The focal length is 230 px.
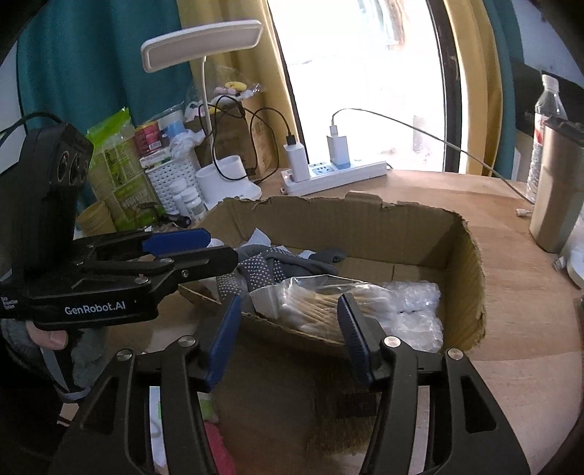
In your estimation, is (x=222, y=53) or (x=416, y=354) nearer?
(x=416, y=354)

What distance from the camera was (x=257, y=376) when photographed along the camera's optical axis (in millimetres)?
161

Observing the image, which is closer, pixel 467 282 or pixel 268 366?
pixel 467 282

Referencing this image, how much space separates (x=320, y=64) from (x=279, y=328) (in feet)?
6.438

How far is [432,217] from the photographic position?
16.6 centimetres

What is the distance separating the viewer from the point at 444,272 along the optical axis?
0.595 feet

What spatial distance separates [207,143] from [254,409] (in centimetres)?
46.3

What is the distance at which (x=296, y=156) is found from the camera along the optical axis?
33.3 centimetres

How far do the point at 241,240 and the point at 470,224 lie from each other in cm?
31.1

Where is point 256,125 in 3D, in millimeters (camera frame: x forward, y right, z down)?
(453, -71, -252)

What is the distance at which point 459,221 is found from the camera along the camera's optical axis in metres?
0.149

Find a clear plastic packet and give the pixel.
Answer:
(416, 303)

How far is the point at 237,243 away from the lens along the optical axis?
0.949ft

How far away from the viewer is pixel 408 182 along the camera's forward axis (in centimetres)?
33.8

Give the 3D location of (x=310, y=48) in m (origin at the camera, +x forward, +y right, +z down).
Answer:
(1.322, 0.180, -1.537)

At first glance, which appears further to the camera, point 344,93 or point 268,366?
point 344,93

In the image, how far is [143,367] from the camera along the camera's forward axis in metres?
0.062

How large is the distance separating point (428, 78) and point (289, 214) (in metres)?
1.366
